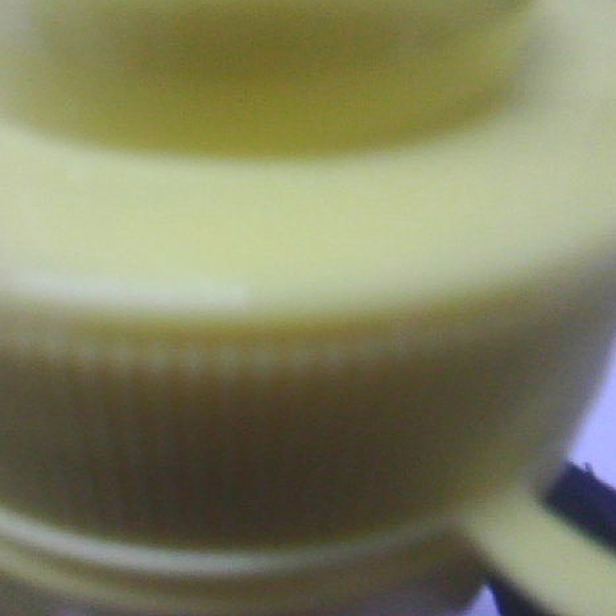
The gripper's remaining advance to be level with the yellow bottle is two centimetres.
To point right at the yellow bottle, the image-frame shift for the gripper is up.
